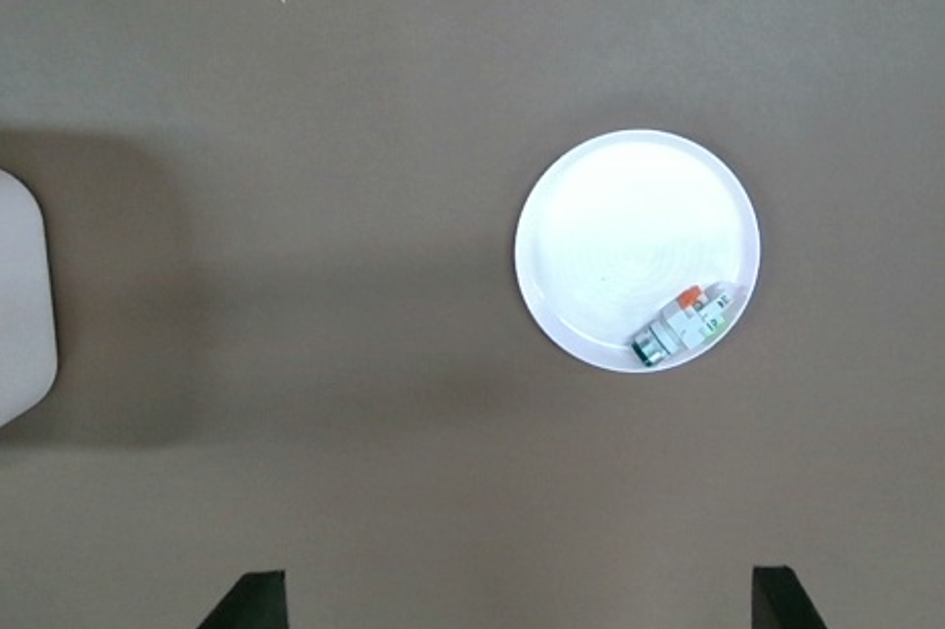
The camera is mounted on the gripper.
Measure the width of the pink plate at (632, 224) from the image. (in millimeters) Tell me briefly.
Around 187 millimetres, I'd say.
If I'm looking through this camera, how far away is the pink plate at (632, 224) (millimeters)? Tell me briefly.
Approximately 606 millimetres.
